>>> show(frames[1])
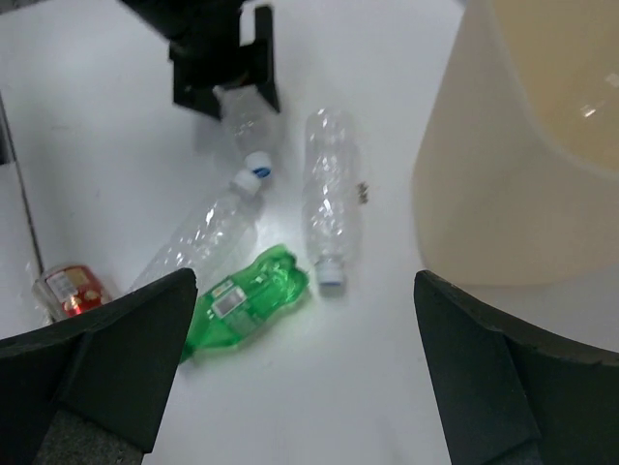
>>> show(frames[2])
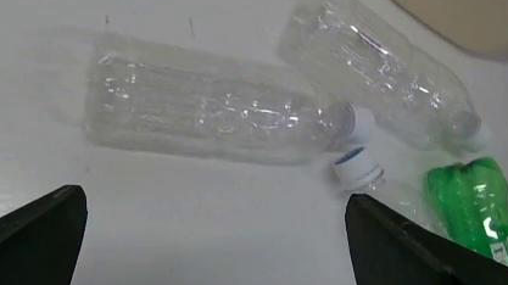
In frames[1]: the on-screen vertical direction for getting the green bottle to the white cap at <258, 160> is up
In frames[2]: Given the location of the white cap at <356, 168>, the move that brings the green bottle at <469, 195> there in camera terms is 105 mm left, 24 mm up and 44 mm back.
